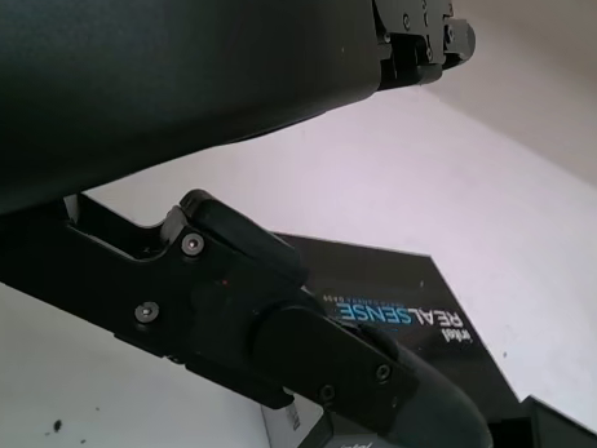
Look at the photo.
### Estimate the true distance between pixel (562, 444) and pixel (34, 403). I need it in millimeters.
178

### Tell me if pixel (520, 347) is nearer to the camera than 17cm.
nope

